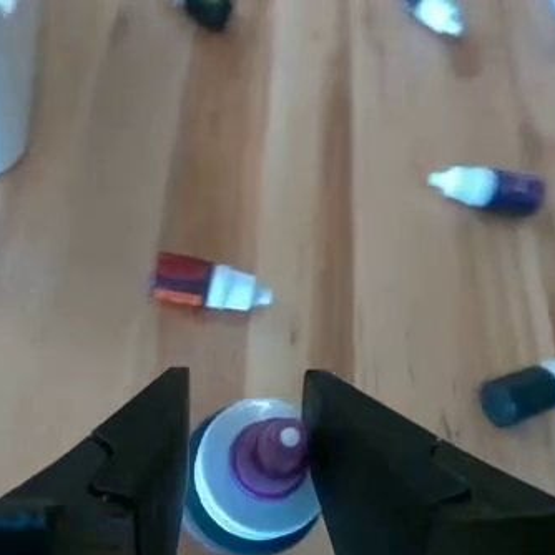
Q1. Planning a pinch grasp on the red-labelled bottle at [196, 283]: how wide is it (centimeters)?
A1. 1.8

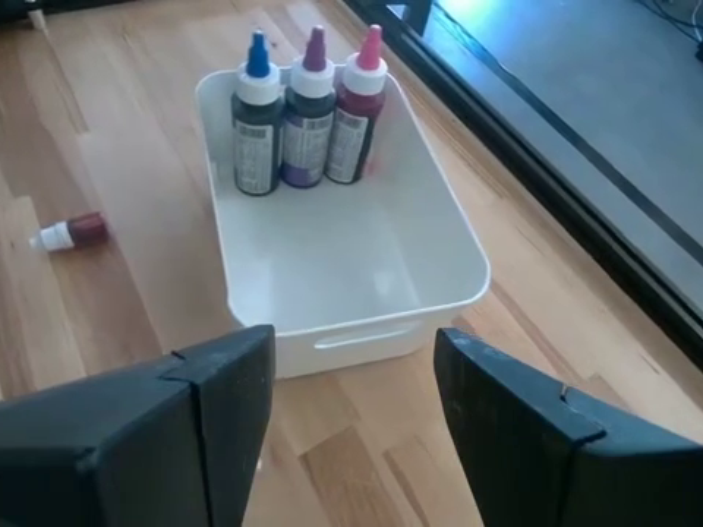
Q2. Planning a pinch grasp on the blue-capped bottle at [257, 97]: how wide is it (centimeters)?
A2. 3.3

